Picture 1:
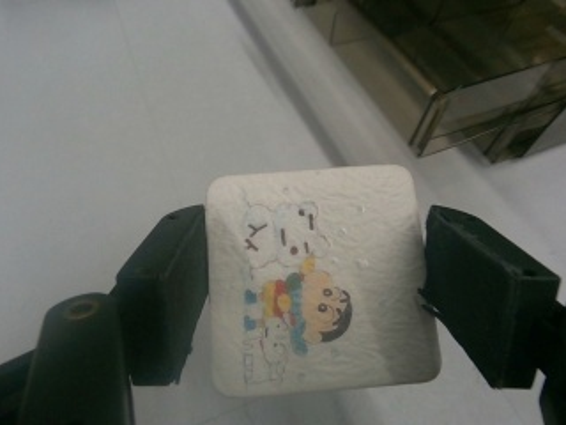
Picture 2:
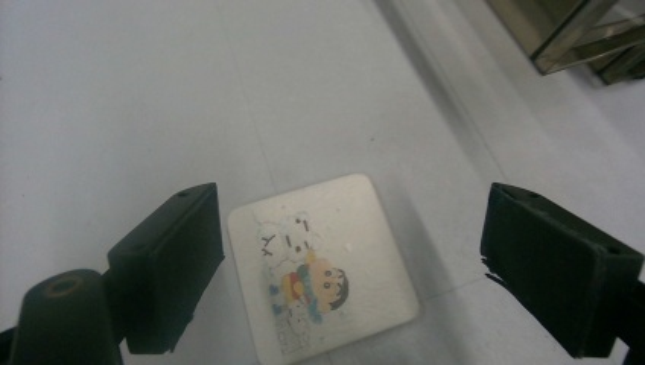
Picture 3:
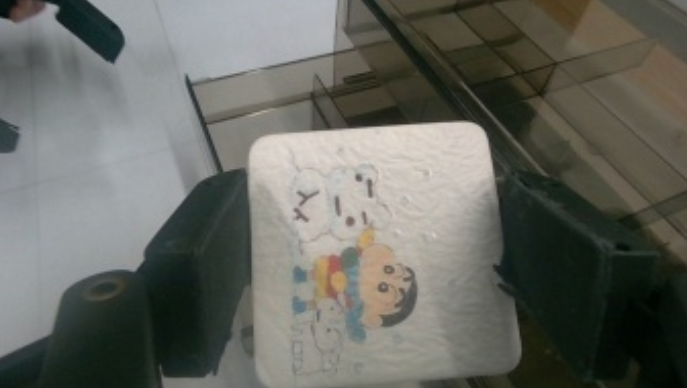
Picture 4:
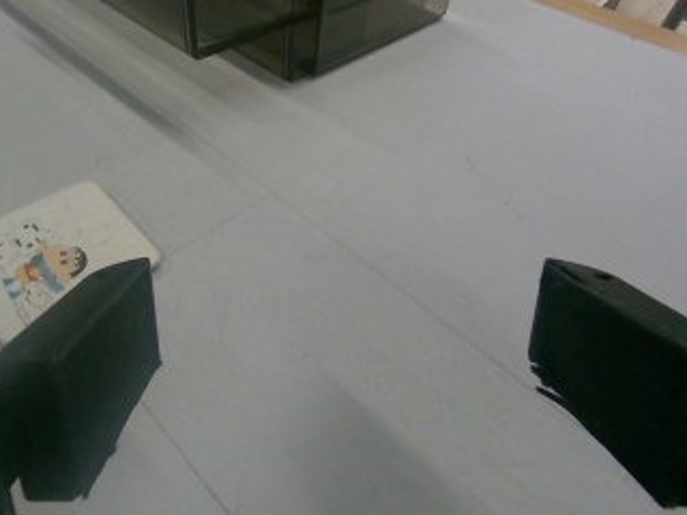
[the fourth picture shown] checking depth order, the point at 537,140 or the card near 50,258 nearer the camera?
card near 50,258
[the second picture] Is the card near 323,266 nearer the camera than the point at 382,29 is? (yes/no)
Yes
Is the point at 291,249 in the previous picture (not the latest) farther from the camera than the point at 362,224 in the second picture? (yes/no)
No
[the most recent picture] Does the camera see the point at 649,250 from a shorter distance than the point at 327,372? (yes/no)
No
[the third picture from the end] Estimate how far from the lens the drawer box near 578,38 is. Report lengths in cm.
10.5
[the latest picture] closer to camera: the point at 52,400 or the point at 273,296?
point at 52,400
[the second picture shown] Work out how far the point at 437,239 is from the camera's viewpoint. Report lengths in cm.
13.0
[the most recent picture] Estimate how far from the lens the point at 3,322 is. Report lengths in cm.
14.6
